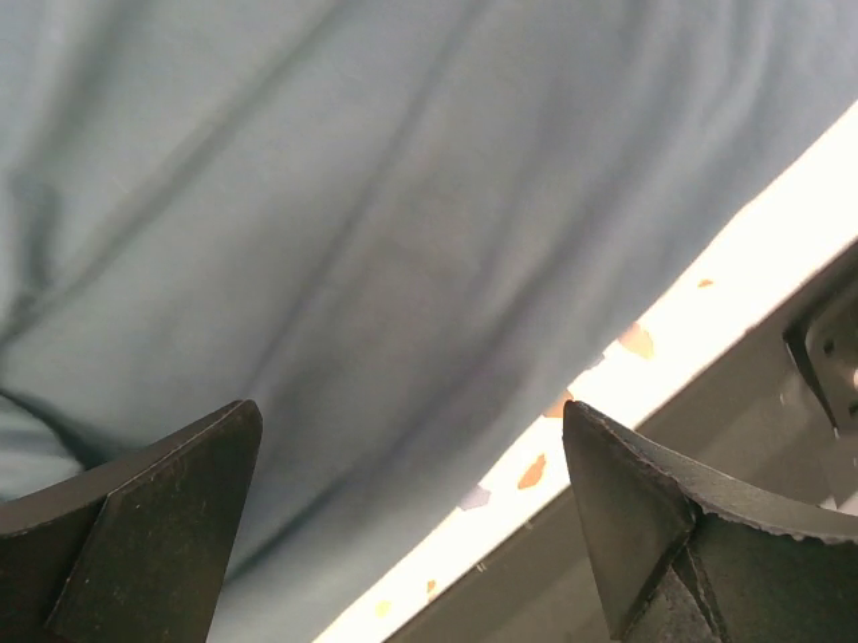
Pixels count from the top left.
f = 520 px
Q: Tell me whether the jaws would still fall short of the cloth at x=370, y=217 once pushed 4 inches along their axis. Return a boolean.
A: false
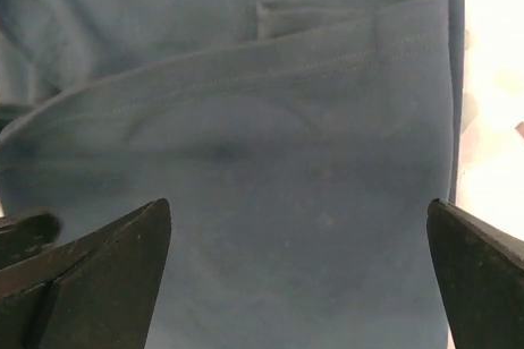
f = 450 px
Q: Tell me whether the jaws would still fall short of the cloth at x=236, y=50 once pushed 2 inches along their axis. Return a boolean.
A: true
